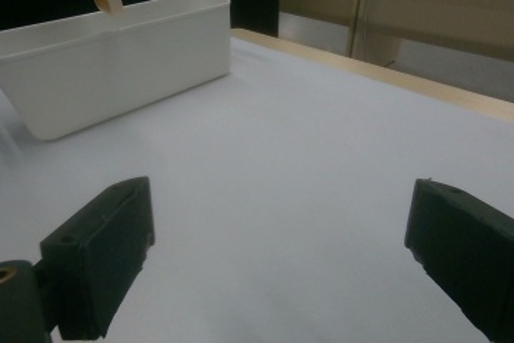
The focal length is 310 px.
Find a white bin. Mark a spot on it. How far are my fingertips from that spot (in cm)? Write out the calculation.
Where the fingertips would meet: pixel (275, 189), depth ≈ 11.2 cm
White bin: pixel (80, 67), depth ≈ 31.0 cm
Ahead = object depth − fingertip depth = 31.0 − 11.2 = 19.8 cm
Right of the fingertips ≈ -18.0 cm
Down from the fingertips ≈ -11.0 cm
Total distance = √(ahead² + right² + down²) = √(19.8² + (-18.0)² + (-11.0)²) = 28.9 cm
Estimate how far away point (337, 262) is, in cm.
21.0
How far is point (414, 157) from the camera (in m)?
0.29
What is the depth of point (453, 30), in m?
1.41
